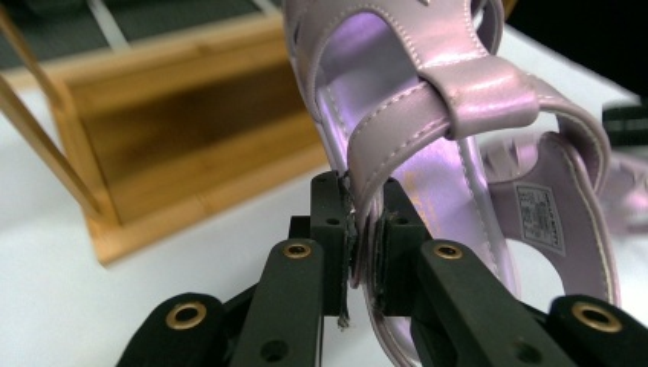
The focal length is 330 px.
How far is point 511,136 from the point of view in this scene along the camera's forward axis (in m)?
0.274

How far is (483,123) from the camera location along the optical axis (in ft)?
0.245

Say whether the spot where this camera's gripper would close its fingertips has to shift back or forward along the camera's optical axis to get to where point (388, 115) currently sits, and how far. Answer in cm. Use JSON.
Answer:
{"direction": "back", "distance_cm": 3.2}

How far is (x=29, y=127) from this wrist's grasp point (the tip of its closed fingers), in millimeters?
176

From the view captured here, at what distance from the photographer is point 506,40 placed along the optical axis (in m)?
0.511

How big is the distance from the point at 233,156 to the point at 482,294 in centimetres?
26.8

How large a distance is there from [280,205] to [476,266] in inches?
8.82

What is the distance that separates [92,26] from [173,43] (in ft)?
4.322

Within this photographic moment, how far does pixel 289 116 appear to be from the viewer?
34.0 centimetres

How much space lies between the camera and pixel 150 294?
22.6cm

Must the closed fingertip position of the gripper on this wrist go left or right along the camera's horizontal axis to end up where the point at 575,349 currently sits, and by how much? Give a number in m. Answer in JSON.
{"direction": "right", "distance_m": 0.032}

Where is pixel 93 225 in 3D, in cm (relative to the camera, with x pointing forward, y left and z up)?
(24.1, 16.9, -3.1)

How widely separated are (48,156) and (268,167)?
0.152m

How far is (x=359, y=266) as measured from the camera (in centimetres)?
9.2

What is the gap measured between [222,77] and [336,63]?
241 mm

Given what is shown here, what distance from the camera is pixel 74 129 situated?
0.294 meters

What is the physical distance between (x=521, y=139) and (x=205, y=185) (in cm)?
26.7

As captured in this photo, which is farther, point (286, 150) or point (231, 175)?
point (286, 150)

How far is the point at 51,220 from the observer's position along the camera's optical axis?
0.248m

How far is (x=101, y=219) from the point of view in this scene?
9.65 inches

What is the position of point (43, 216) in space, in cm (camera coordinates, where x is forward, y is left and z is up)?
(25.0, 21.3, -2.5)

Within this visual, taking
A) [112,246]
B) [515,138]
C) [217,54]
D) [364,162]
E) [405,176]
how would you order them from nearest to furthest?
[364,162] → [405,176] → [112,246] → [515,138] → [217,54]

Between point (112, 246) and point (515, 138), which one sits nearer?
point (112, 246)

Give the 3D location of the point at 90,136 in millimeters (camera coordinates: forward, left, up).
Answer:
(294, 208, 42)

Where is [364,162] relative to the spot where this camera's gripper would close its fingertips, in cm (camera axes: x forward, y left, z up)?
(-3.0, -0.1, 1.3)

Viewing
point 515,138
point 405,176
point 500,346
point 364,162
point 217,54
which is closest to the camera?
point 500,346
